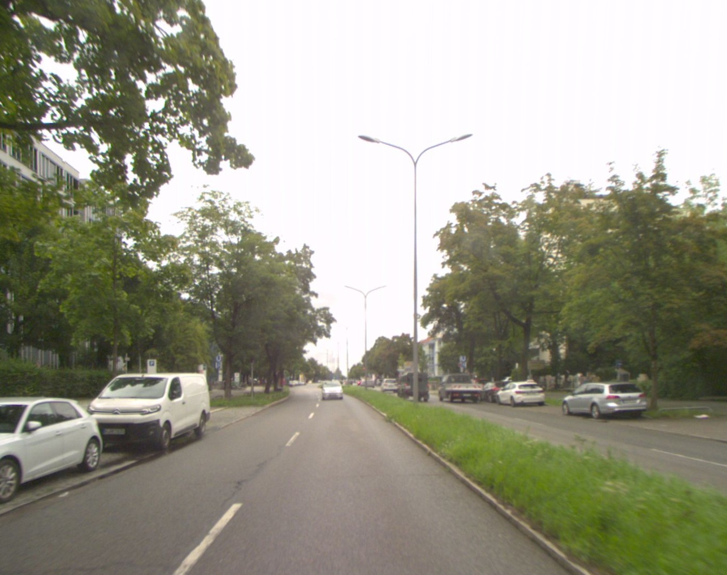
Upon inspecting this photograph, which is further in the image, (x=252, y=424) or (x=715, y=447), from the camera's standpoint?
(x=252, y=424)

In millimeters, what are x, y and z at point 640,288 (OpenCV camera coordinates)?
(12210, 180, 23888)

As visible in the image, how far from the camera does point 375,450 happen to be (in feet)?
37.4

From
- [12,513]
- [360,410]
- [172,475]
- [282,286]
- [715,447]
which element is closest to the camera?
[12,513]

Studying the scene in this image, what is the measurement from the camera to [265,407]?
3055cm

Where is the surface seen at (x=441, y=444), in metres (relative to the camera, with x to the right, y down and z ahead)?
(1.49, 3.01, 9.61)

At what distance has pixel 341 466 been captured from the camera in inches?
365

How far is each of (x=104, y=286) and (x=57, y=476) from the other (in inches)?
370

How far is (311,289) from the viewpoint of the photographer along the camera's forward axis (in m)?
49.9

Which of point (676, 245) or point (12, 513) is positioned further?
point (676, 245)

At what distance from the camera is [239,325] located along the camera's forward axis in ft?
111

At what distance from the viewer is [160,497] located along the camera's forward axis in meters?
7.13

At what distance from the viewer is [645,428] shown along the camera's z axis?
17.4 meters

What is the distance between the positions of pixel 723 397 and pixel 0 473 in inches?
1344

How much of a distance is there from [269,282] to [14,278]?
14.9 meters

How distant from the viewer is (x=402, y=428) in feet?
50.0

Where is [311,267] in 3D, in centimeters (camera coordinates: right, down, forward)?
(-509, -162, 4967)

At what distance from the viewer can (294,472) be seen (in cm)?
879

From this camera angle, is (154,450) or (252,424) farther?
(252,424)

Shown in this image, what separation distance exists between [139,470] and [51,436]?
3812 millimetres

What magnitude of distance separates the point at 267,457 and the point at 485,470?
5.50m

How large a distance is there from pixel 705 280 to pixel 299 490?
18986mm

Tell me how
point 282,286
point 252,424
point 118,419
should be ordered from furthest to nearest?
point 282,286, point 252,424, point 118,419
